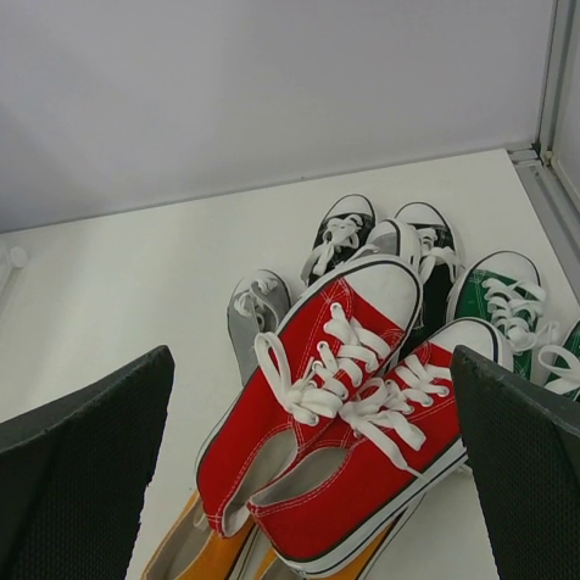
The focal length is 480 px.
**Should a planner that only sees the right half of the picture be able to grasp the orange shoe near column 190, row 555?**
No.

**Moving from the red shoe near column 353, row 318 to the grey shoe near column 258, row 306, does the horizontal pixel coordinate increase?**
No.

**Would it be a mistake to describe the red shoe near column 353, row 318 as being to the left of the grey shoe near column 258, row 306 in this photo?**
Yes.

**If the gripper needs to retreat from the orange shoe near column 190, row 555, does it go right or left from the camera's viewpoint?**
Right.

